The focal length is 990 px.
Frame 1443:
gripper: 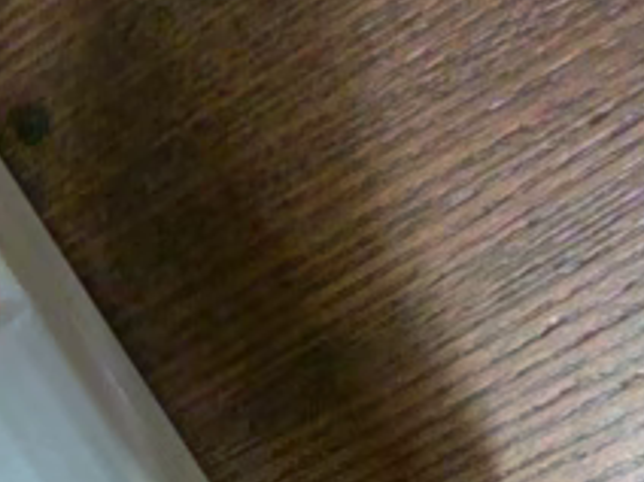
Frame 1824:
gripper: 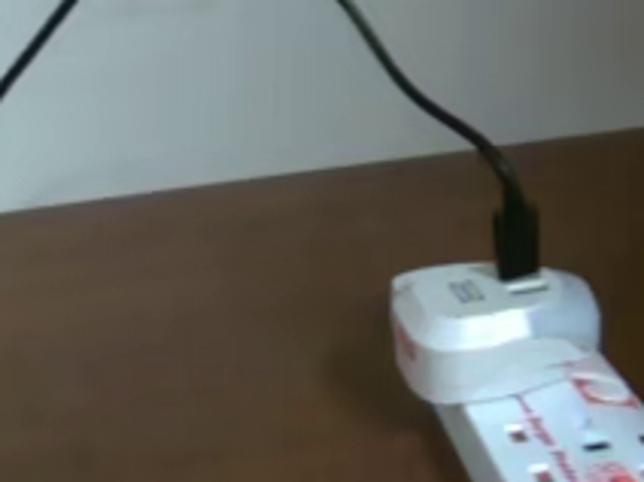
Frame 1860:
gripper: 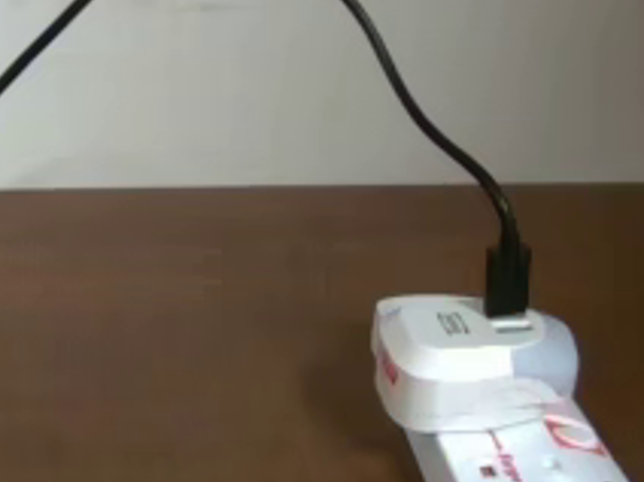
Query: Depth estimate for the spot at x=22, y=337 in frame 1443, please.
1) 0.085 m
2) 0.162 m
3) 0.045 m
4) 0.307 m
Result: 1) 0.085 m
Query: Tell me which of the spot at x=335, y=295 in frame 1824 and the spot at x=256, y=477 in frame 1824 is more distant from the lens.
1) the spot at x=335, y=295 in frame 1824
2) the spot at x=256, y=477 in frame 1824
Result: 1) the spot at x=335, y=295 in frame 1824
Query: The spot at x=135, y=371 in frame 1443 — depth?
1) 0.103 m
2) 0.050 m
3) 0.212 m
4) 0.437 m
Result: 1) 0.103 m
